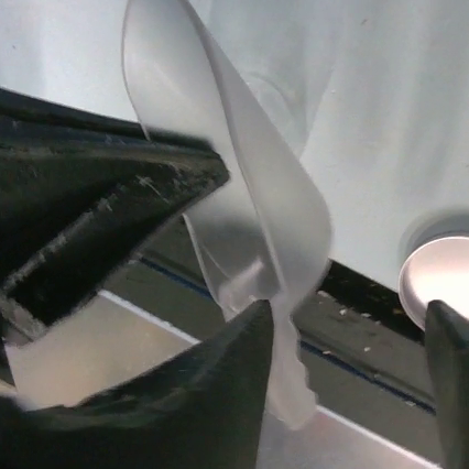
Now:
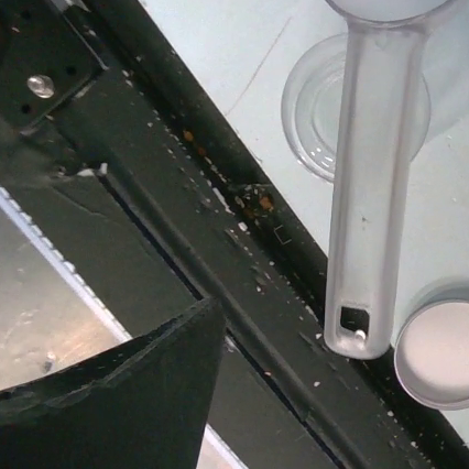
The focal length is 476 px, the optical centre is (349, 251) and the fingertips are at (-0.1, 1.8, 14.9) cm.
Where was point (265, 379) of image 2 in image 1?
[327, 358]
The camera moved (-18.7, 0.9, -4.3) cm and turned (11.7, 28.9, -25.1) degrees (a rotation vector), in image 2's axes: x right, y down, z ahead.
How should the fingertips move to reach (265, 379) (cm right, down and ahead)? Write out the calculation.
Same point in image 1: (327, 358)
Lens distortion: small
With the camera's turn undone = (327, 358) rotated by (-11.7, -28.9, 25.1) degrees = (-35, 412)
Disparity in x = -35 - 265 = -300 px
Pixels from centre = -35 - 349 = -384 px
Depth = (focal length × move right - pixels from centre × move ahead) / disparity = (476 × (-18.7) - (-384) × (-4.3)) / (-300) = (-8901.2 - 1651.2) / (-300) = -10552.4 / (-300) = 35.2 cm
Right of the camera = (x - centre x) × depth / focal length = (265 - 349) × 35.2 / 476 = -6.2 cm
Down from the camera = (y - centre y) × depth / focal length = (379 - 251) × 35.2 / 476 = 9.5 cm
From the fingertips = (right, down, depth) - fingertips = (-6.2, 9.5, 35.2) - (-0.1, 1.8, 14.9) = (-6.1, 7.7, 20.3) cm
Between the fingers? no
